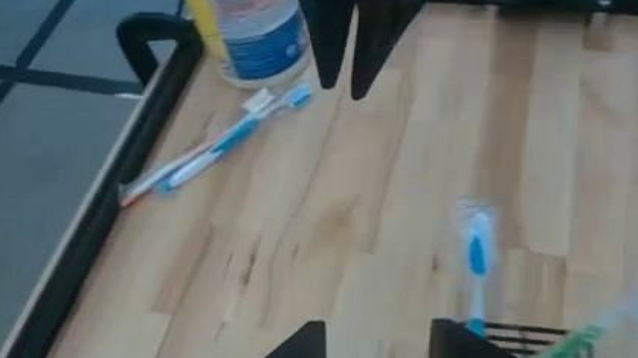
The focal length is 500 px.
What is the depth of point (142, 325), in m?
0.417
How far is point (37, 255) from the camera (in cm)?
152.7
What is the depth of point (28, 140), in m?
1.748
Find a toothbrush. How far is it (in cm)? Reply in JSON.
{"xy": [295, 98], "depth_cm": 50.5}
